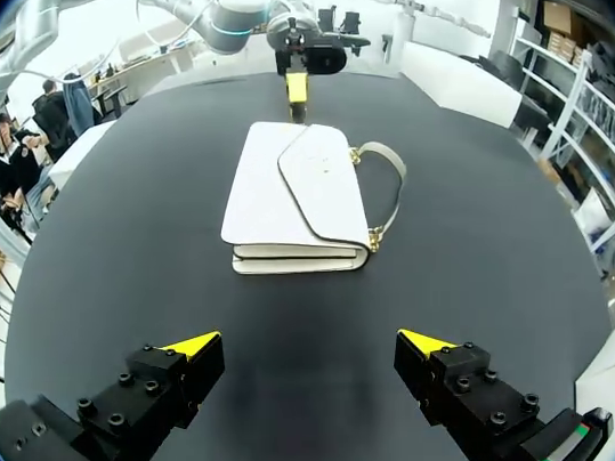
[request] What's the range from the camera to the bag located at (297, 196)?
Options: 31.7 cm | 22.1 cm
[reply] 22.1 cm
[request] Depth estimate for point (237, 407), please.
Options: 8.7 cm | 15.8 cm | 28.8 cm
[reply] 15.8 cm
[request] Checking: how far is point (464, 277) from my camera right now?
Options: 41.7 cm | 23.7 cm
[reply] 23.7 cm
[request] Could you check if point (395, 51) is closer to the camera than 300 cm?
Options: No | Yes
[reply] Yes
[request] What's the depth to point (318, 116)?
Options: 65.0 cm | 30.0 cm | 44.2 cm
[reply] 44.2 cm
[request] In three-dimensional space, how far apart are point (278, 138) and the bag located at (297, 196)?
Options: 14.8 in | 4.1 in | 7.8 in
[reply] 4.1 in
